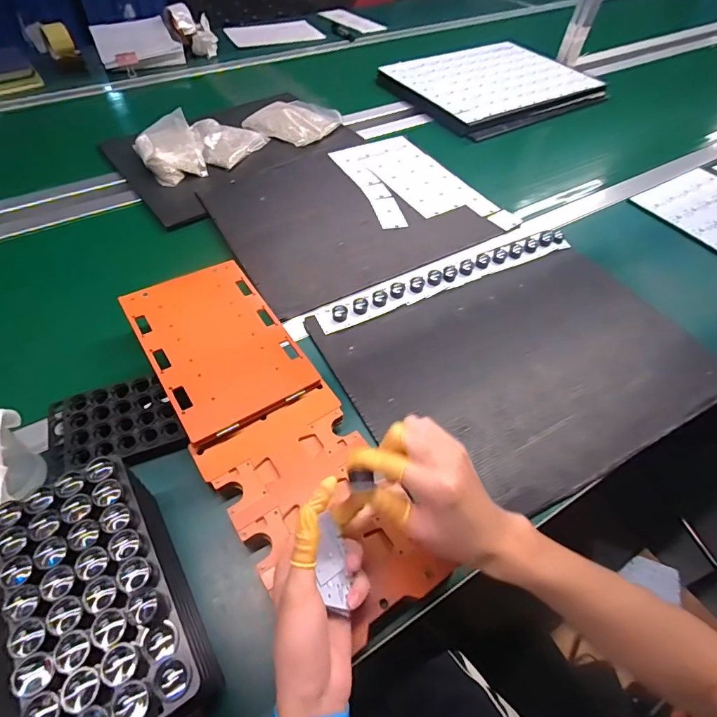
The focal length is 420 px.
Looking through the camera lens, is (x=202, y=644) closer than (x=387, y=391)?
Yes

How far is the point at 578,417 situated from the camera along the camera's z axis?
1.766 feet

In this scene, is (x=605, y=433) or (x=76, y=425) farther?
(x=605, y=433)

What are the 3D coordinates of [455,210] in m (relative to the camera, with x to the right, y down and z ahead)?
(0.174, -0.272, 0.783)

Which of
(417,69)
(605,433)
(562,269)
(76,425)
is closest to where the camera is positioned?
(76,425)

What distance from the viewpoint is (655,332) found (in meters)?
0.621

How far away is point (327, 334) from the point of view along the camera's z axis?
588mm

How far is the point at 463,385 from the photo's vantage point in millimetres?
558

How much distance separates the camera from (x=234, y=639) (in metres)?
0.375

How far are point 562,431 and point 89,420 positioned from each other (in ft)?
1.815

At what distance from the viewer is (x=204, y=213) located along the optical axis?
2.375 feet

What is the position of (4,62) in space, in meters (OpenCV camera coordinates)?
(-0.920, -0.767, 1.019)

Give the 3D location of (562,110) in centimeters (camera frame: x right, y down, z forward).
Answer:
(47.2, -58.2, 101.3)

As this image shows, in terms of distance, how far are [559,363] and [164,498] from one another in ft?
1.696

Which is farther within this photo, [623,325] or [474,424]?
[623,325]

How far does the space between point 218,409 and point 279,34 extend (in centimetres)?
139.6

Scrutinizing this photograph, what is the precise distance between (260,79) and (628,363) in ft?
3.933

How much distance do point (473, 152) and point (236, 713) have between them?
145.7 centimetres

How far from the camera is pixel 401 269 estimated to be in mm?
692

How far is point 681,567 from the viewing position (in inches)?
42.23

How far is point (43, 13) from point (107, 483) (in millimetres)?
2443

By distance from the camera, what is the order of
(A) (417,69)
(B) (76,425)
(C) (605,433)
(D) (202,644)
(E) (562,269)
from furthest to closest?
(A) (417,69)
(E) (562,269)
(C) (605,433)
(B) (76,425)
(D) (202,644)

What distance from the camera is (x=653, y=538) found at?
1.094 metres
